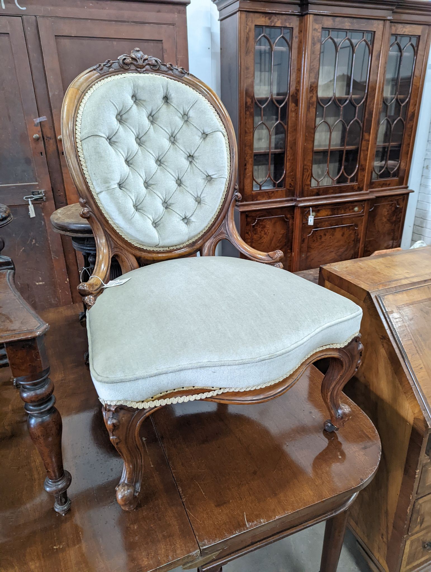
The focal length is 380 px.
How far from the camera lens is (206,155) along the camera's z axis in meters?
1.05

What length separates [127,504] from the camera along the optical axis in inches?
27.5

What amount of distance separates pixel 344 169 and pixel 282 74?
710 millimetres

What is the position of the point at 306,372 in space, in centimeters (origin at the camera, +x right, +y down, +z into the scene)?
(27, 26, 113)

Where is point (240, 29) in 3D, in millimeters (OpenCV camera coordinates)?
(125, -1279, 1874)

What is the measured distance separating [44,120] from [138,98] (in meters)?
1.26

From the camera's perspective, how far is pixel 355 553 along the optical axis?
110cm

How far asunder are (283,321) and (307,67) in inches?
73.9

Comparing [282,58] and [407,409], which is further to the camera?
[282,58]

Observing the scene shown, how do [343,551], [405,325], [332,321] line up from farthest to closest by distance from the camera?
[343,551] → [405,325] → [332,321]

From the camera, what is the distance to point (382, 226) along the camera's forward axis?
2.70 m

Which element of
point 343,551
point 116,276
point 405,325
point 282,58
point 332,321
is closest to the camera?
point 332,321

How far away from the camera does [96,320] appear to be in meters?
0.74

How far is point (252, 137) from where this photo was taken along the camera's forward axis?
6.88ft

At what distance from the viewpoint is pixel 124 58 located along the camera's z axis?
3.08ft

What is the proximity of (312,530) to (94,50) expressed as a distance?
2.29 metres

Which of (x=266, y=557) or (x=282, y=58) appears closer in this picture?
(x=266, y=557)

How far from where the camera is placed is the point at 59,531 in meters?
0.70

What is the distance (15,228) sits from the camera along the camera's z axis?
82.0 inches

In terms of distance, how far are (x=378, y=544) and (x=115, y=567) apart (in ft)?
2.42

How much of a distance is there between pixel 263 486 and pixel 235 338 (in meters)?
0.34

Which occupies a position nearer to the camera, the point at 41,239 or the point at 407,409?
the point at 407,409

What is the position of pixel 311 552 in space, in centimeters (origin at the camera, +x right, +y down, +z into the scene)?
(28, 79, 112)
